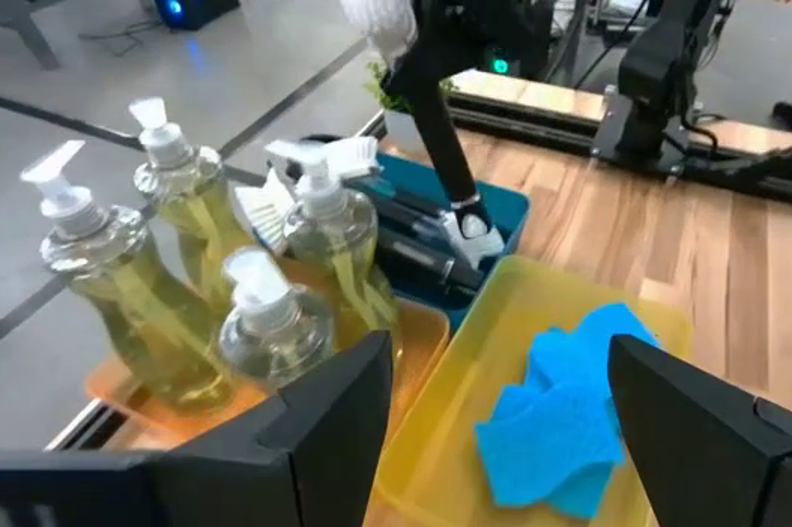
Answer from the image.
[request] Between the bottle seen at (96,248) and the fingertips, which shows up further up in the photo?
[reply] the bottle seen at (96,248)
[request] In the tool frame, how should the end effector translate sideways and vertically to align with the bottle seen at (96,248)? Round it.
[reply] left: 25 cm, down: 4 cm
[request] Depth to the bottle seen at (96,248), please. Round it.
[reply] 31 cm
